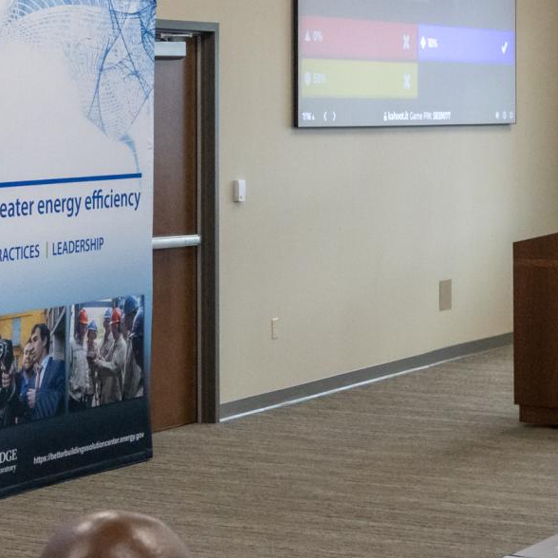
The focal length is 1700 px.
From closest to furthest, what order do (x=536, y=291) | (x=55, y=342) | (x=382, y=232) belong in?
1. (x=55, y=342)
2. (x=536, y=291)
3. (x=382, y=232)

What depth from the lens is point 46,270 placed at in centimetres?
712

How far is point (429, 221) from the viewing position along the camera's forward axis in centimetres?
1091

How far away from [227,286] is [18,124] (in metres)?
2.27

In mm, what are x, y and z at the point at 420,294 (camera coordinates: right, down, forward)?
(895, 98, 10820)

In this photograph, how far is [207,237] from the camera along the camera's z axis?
877 cm

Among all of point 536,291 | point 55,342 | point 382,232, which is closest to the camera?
point 55,342

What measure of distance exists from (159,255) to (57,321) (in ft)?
4.67

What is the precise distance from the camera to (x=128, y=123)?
7551mm

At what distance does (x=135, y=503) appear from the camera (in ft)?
22.5

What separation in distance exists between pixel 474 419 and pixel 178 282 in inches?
67.4

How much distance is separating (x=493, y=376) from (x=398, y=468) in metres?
2.95

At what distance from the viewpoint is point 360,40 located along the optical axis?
9.93 meters

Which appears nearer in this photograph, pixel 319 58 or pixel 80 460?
pixel 80 460

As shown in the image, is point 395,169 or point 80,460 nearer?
point 80,460

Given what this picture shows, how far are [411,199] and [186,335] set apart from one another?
7.89 ft

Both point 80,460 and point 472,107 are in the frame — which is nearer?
point 80,460

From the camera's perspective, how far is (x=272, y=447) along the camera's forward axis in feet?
26.8

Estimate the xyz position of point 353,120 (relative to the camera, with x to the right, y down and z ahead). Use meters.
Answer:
(0.43, -0.92, 9.90)

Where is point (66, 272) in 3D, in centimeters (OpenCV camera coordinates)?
(-91, -3, 724)

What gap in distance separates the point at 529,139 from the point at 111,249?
5.39m

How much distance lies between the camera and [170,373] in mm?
8685

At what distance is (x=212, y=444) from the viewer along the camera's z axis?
8.25 m
